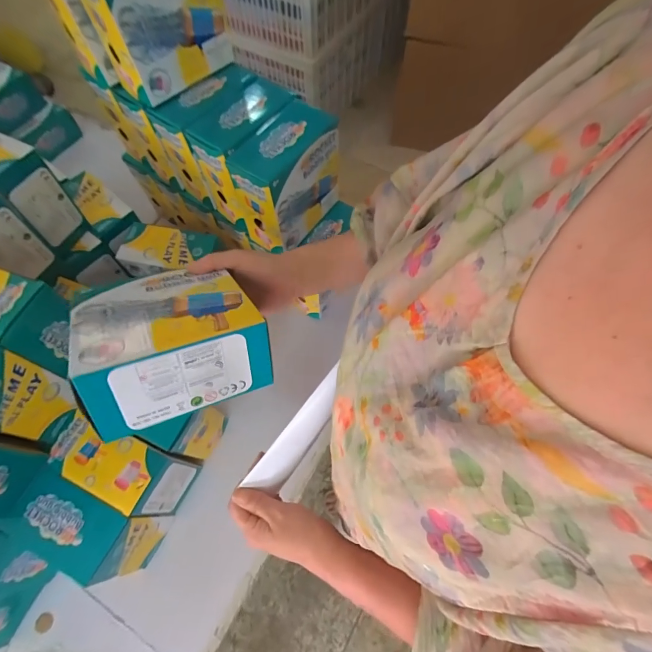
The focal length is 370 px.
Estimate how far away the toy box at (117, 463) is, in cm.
54.2
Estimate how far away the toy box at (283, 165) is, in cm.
58.4
